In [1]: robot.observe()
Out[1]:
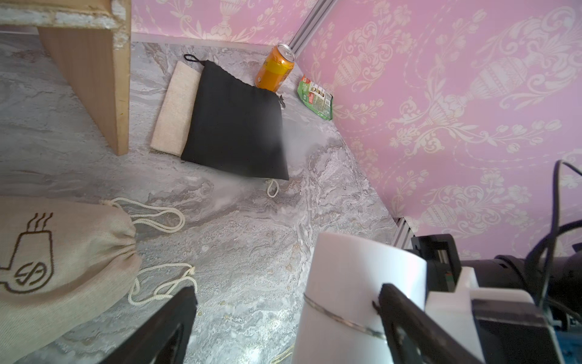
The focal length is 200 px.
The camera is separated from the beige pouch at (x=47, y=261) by 18 cm.
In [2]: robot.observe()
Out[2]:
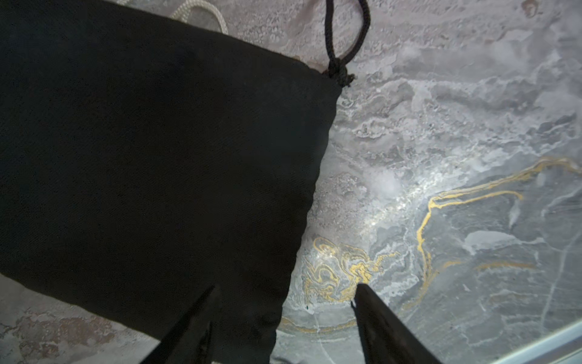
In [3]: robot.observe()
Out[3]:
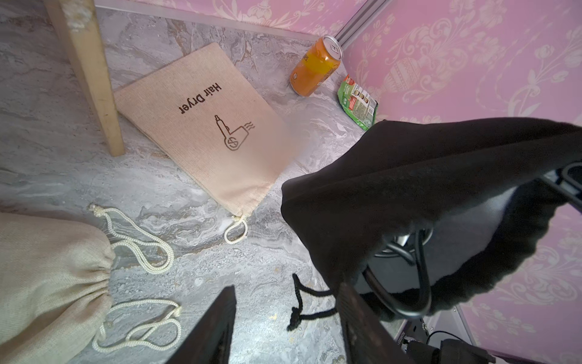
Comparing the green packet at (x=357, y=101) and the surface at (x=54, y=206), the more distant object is the green packet at (x=357, y=101).
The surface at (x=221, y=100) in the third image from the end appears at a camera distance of 44 cm.
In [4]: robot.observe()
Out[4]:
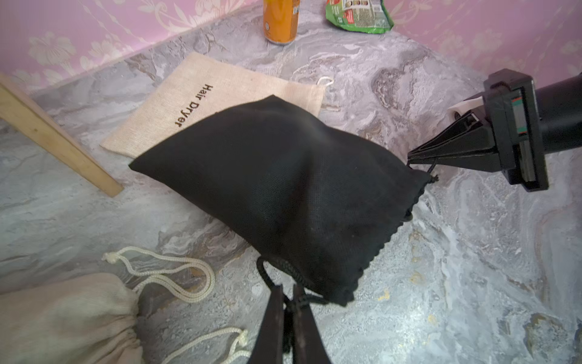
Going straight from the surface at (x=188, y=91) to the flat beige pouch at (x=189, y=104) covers 3 cm.
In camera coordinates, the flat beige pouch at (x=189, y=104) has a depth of 30 cm.
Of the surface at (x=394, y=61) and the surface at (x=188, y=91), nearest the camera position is the surface at (x=188, y=91).
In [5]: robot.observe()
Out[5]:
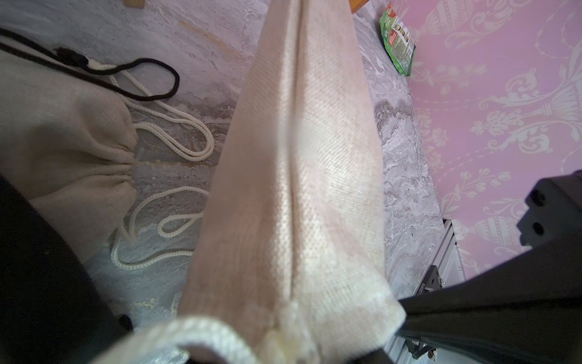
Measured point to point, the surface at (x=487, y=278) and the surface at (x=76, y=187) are 20 cm apart.
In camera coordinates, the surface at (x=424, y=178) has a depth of 55 cm.
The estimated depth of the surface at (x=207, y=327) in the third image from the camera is 7 cm.
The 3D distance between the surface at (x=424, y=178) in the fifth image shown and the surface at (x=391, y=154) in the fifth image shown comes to 17 cm.
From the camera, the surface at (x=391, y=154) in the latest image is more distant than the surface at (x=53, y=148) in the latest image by 35 cm.
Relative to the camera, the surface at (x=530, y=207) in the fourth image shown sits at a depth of 27 cm.
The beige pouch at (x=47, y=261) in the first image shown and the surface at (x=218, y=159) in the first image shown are 24 cm apart.
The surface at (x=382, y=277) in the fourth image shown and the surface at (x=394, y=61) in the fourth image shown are 40 cm apart.
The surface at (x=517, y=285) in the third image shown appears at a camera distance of 52 cm.
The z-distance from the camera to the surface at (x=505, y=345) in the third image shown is 58 cm.
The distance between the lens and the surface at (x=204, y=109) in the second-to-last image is 30 cm.
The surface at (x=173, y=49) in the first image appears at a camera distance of 45 cm.
